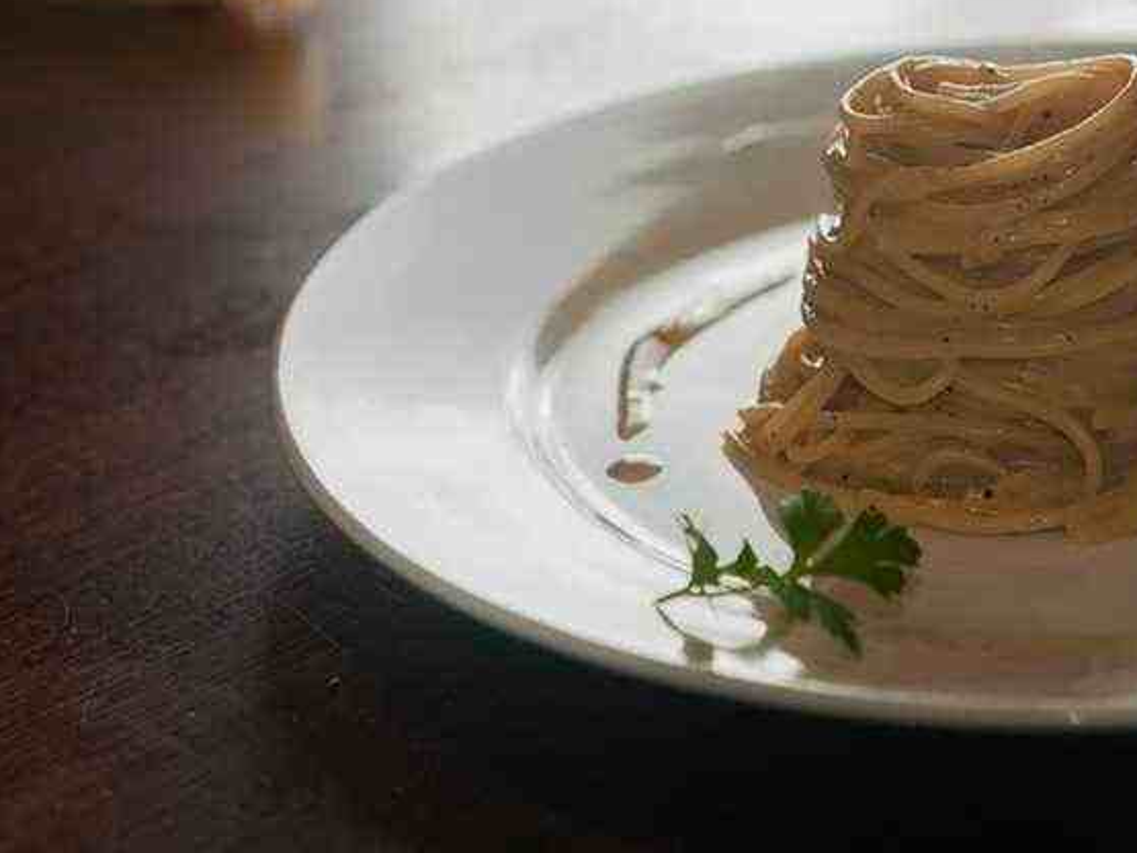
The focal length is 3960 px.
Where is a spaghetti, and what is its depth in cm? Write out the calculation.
Location: (1013, 310)
Endpoints: (1000, 68), (1025, 532)
Apparent size = sqrt((1025 - 1000)^2 + (532 - 68)^2) = 465 px
Physical size ≈ 8.2 cm
Depth = focal length * physical size / apparent size = 3960 * 8.2 / 465 = 69.8 cm
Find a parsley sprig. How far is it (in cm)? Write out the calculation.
Location: (808, 562)
Endpoints: (656, 601), (920, 554)
Apparent size = sqrt((920 - 656)^2 + (601 - 554)^2) = 268 px
Physical size ≈ 4.4 cm
Depth = focal length * physical size / apparent size = 3960 * 4.4 / 268 = 65.0 cm
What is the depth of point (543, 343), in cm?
77.5
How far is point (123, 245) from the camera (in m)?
0.895
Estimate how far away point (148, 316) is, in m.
0.850
